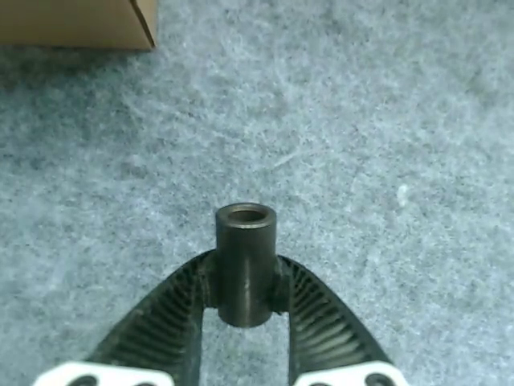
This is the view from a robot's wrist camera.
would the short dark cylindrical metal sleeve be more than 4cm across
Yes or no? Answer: no
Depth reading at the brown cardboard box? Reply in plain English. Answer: Approximately 12.9cm.
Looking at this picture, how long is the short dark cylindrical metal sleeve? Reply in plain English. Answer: Best guess, 3.8cm.
